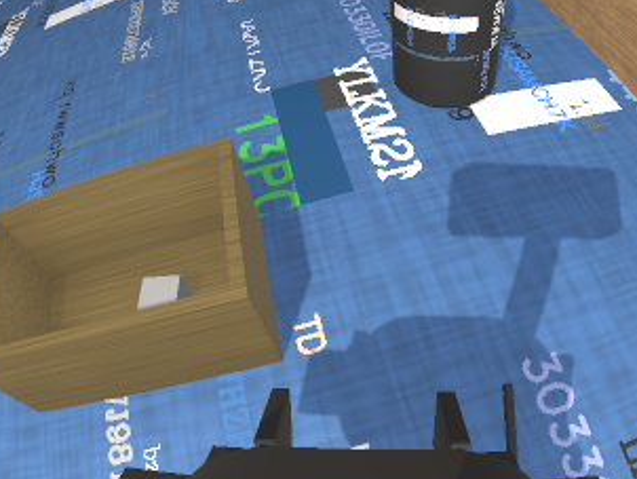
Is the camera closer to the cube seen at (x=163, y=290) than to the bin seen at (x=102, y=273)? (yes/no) yes
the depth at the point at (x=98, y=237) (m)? 0.274 m
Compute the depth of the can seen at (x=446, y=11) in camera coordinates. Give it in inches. 10.5 in
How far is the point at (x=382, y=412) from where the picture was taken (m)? 0.221 m
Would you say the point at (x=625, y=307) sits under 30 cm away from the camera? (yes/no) yes
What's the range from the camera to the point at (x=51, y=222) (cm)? 25.6 cm
